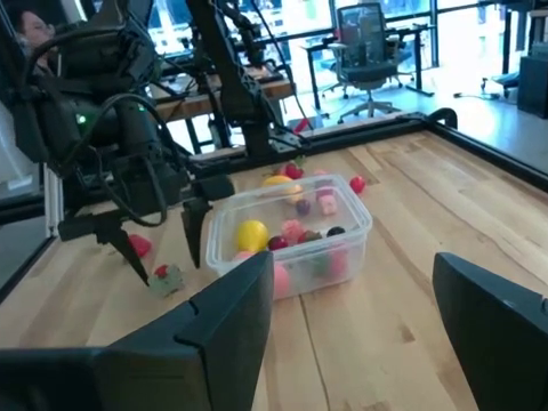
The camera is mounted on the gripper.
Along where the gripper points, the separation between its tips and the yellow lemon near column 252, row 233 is 12.1 inches.
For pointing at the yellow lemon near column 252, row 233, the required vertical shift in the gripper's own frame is down.
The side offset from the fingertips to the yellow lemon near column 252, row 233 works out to 4.0 inches to the left.
